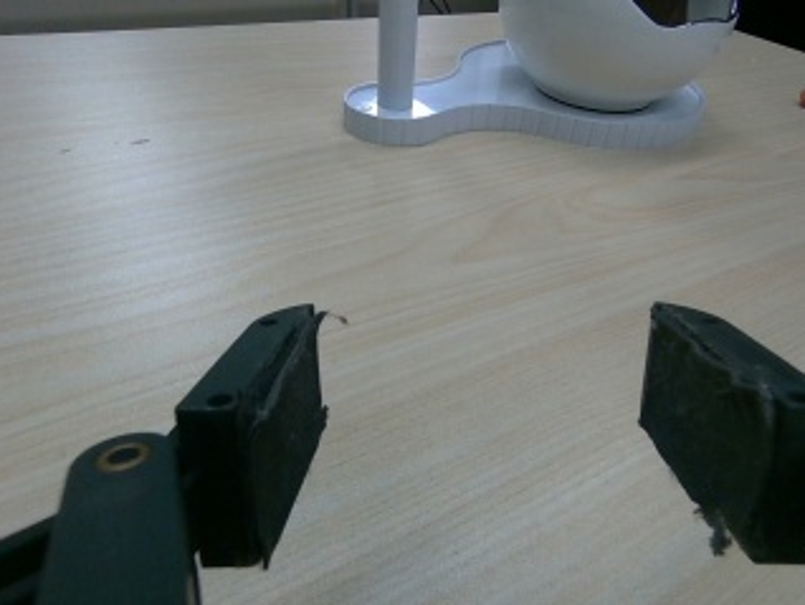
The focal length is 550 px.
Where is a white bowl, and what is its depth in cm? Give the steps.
Pixel: (606, 59)
Opposite edges: (515, 54), (715, 54)
Apparent span = 715 − 515 = 200 px
Physical span ≈ 11.0 cm
Depth = focal length × physical span ÷ apparent span = 550 × 11.0 ÷ 200 = 30.2 cm
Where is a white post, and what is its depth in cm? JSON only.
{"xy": [401, 24], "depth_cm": 27.9}
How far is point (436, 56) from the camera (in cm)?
42.9
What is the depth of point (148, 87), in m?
0.329
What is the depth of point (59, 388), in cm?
15.5
